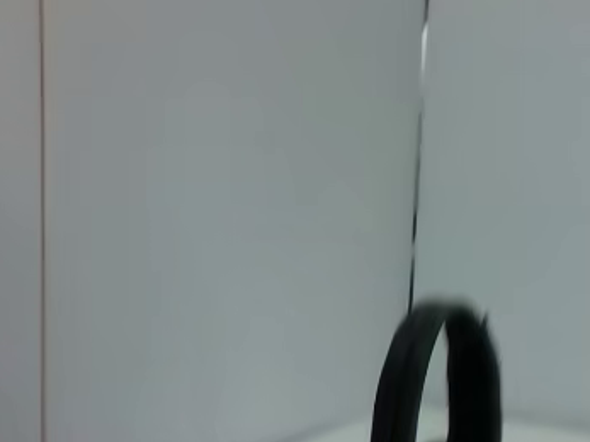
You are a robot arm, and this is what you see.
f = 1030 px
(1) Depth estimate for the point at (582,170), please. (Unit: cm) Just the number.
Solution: 80.7
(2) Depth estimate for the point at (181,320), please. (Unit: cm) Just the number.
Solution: 62.4
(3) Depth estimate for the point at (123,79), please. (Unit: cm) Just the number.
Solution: 56.6
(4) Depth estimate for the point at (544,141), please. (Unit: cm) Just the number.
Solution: 82.0
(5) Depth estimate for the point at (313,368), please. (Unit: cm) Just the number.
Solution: 75.5
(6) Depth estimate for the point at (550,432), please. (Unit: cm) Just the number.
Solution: 79.3
